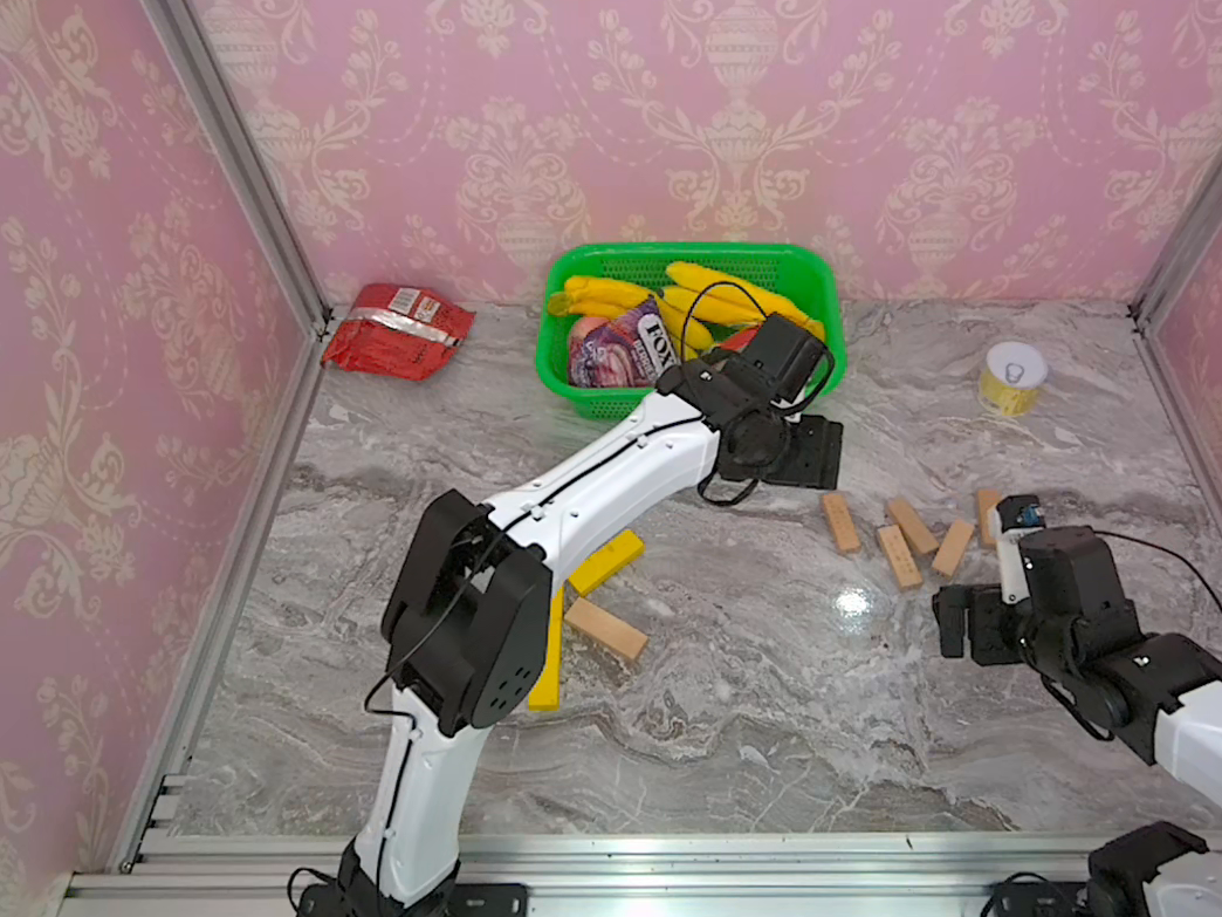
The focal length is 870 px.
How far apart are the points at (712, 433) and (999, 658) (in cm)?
36.0
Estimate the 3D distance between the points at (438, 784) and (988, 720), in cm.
55.4
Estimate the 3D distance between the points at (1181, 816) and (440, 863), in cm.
67.1
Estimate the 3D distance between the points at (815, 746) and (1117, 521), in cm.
45.5
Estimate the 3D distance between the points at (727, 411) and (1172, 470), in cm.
70.4
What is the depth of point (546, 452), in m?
1.082
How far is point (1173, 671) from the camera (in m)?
0.593
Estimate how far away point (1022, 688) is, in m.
0.892
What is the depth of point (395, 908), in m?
0.631
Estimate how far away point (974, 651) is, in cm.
77.0
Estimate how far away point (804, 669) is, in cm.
90.7
